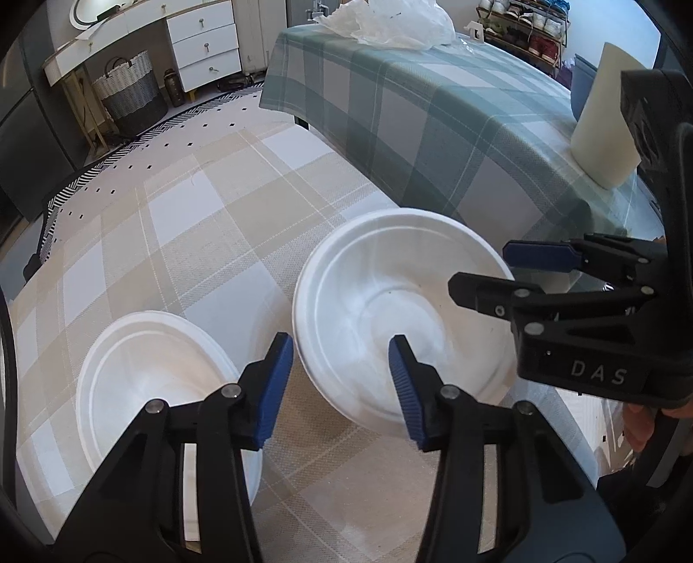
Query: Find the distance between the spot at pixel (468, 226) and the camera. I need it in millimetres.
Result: 278 millimetres
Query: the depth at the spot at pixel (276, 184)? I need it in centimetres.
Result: 28.2 centimetres
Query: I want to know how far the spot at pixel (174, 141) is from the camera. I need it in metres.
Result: 1.091 metres
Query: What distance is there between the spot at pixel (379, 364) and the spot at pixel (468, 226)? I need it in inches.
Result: 7.8 inches
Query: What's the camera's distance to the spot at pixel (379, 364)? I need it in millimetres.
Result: 168 millimetres
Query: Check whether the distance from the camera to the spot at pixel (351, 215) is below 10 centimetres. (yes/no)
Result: no
